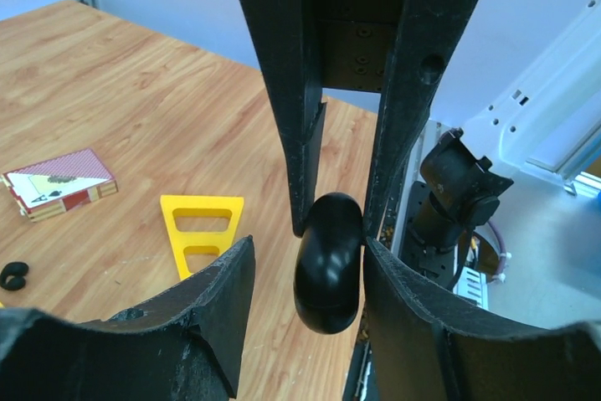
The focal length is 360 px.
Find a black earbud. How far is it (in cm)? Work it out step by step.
Location: (14, 271)
Opposite edges: (9, 290), (16, 261)
Span in the image = √((16 - 9)² + (290 - 261)²) = 30 px
Physical span ≈ 2.6 cm
Depth = focal length × physical span / span in the image = 360 × 2.6 / 30 = 31.2 cm
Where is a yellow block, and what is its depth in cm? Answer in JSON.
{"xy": [179, 206], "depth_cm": 41.3}
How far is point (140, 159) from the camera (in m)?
0.467
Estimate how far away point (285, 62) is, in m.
0.123
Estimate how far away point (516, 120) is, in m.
0.338
